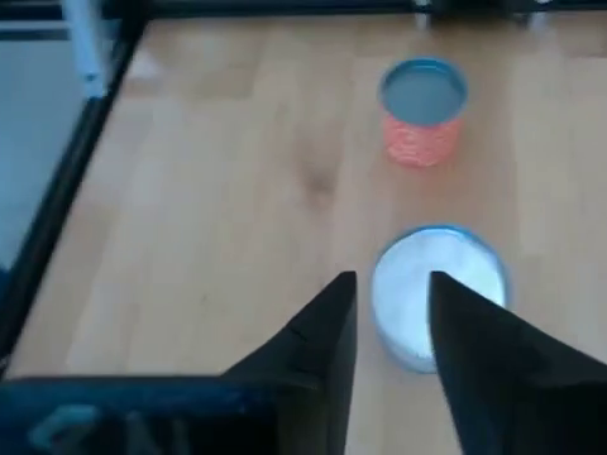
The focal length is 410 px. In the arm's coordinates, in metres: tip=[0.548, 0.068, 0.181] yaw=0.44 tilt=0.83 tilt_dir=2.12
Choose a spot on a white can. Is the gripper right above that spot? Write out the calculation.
White can: pixel (404, 288)
Spot straight below the gripper: (400, 352)
Gap right in the picture ≈ 0.004 m
Gap up in the picture ≈ 0.029 m
Picture right, in the arm's axes = (cos(yaw), sin(yaw)) = (cos(0.44), sin(0.44)) = (0.905, 0.426)
Picture up, in the arm's axes = (-sin(yaw), cos(yaw)) = (-0.426, 0.905)
Move = gap right × picture right + gap up × picture up = 0.004 × (0.905, 0.426) + 0.029 × (-0.426, 0.905) = (-0.009, 0.028) m
Goal = tip + move = (0.548, 0.068) + (-0.009, 0.028) = (0.539, 0.096) m
Length of the move = √((-0.009)² + 0.028²) = 0.029 m
Lined up (within 0.02 m)? 0.029 ≥ 0.02, so no
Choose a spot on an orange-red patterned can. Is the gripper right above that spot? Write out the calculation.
Orange-red patterned can: pixel (423, 114)
Spot straight below the gripper: (400, 352)
Gap right in the picture ≈ 0.024 m
Gap up in the picture ≈ 0.168 m
Picture right, in the arm's axes = (cos(yaw), sin(yaw)) = (cos(0.44), sin(0.44)) = (0.905, 0.426)
Picture up, in the arm's axes = (-sin(yaw), cos(yaw)) = (-0.426, 0.905)
Move = gap right × picture right + gap up × picture up = 0.024 × (0.905, 0.426) + 0.168 × (-0.426, 0.905) = (-0.050, 0.162) m
Goal = tip + move = (0.548, 0.068) + (-0.050, 0.162) = (0.498, 0.230) m
Length of the move = √((-0.050)² + 0.162²) = 0.170 m
Lined up (within 0.02 m)? 0.170 ≥ 0.02, so no
